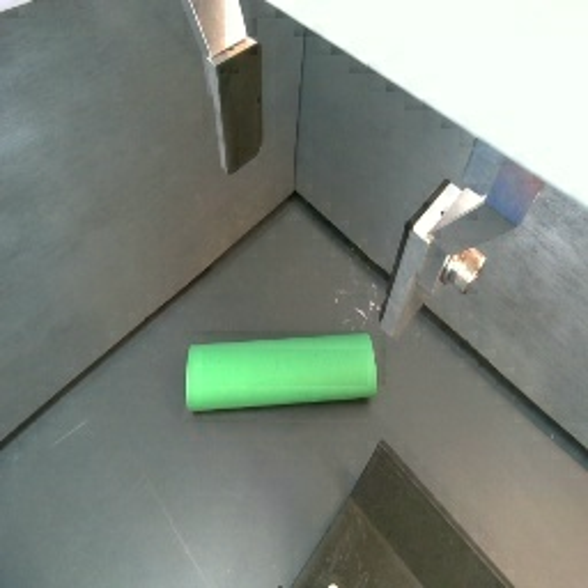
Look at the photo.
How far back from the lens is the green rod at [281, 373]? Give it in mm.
approx. 284 mm
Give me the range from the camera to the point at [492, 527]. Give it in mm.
approx. 258 mm
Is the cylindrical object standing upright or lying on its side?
The cylindrical object is lying on its side.
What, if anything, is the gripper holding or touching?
The gripper does not appear to be holding anything.
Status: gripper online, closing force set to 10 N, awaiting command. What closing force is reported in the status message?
The reported closing force is 10 N.
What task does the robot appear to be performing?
The robot appears to be positioning its gripper to pick up an object from the bottom of a bin.
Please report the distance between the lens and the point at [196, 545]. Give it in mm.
approx. 252 mm
